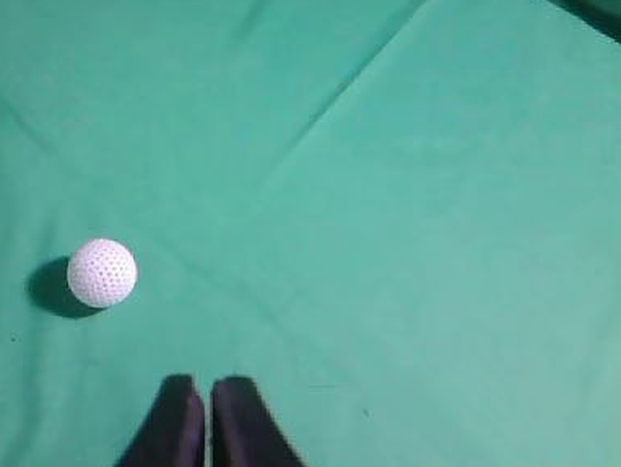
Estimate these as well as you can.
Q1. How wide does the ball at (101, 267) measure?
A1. 4.0 centimeters

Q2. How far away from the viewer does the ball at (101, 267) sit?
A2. 45.3 centimeters

